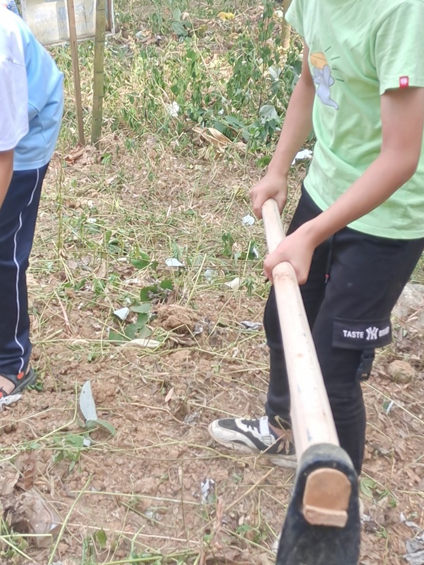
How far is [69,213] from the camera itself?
3.84 m

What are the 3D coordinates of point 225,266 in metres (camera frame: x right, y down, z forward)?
(0.06, -0.07, 3.41)

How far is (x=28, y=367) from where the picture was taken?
2.68 meters

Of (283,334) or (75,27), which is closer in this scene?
(283,334)

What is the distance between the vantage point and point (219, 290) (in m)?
3.25

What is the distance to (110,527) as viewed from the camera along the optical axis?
85.4 inches

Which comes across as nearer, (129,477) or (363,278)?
(363,278)

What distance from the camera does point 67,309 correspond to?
122 inches

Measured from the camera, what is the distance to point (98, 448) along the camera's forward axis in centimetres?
242

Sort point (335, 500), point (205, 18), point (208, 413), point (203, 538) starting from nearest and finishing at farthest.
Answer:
point (335, 500) → point (203, 538) → point (208, 413) → point (205, 18)

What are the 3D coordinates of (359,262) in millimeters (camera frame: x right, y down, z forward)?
(315, -45, 1761)

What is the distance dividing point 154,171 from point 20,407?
1.99 meters

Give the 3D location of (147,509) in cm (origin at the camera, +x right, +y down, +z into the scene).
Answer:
(-17, 60, 224)

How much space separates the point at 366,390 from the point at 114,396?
0.83m

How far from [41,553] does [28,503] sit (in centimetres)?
14

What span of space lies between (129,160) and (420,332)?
2.08m

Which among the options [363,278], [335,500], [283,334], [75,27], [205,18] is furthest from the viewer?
[205,18]

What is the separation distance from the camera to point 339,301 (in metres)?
1.79

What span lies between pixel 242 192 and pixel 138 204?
526 millimetres

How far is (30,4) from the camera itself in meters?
4.08

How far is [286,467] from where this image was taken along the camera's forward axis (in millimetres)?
2418

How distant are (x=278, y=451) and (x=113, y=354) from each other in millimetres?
731

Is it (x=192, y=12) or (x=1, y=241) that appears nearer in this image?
(x=1, y=241)
